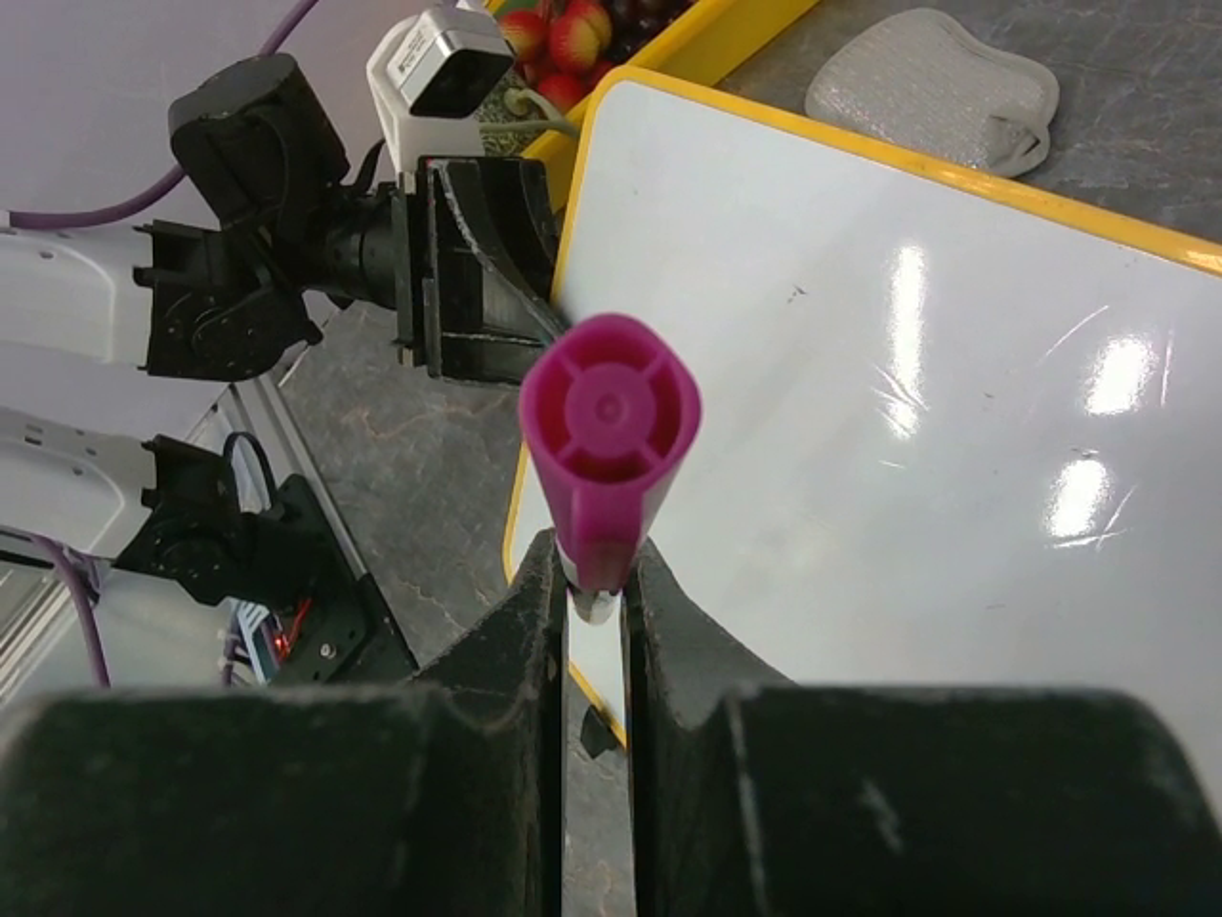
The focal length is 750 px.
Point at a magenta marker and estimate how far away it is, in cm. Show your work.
Position in the image: (608, 409)
Endpoints: (519, 413), (669, 484)
Size in pixels = sqrt((669 - 519)**2 + (484 - 413)**2) = 166 px
Physical size ~ 1.3 cm
Distance = focal length * physical size / size in pixels = 750 * 1.3 / 166 = 5.9 cm
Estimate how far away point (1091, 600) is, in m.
0.178
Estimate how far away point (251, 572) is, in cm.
51.1
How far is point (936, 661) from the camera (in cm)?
20.9
